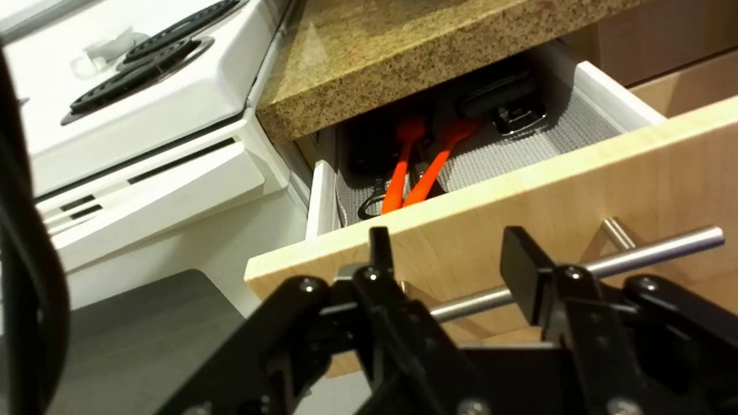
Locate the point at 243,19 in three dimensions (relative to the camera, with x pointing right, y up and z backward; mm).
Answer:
(-139, 204, -456)

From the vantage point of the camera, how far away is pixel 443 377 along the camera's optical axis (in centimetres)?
7.5

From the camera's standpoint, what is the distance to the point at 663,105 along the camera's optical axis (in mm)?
420

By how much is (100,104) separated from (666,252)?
0.47 metres

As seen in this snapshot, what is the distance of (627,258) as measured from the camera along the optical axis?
0.20 metres

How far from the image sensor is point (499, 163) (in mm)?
410

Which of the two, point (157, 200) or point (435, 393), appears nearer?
point (435, 393)

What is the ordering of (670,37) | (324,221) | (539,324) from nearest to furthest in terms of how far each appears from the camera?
(539,324) → (324,221) → (670,37)

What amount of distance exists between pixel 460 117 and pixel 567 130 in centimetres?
11.0

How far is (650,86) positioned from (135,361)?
0.67 meters

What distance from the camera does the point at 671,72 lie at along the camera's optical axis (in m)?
0.40

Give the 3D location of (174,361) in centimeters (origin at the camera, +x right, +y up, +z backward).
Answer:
(-25.6, -19.9, -55.0)

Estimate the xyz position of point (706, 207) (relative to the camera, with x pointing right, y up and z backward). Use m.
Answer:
(0.184, 0.000, -0.233)

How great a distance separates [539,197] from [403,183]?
0.20m

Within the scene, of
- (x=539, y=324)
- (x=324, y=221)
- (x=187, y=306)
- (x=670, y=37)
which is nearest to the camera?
(x=539, y=324)

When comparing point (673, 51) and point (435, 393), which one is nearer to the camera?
point (435, 393)

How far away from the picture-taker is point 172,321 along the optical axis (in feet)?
1.64

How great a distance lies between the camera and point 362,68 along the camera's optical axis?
350mm

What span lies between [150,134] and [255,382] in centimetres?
33.0

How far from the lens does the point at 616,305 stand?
117mm

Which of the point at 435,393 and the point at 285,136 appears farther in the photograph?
the point at 285,136

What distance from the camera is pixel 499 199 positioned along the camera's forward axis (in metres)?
0.23

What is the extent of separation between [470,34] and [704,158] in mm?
189
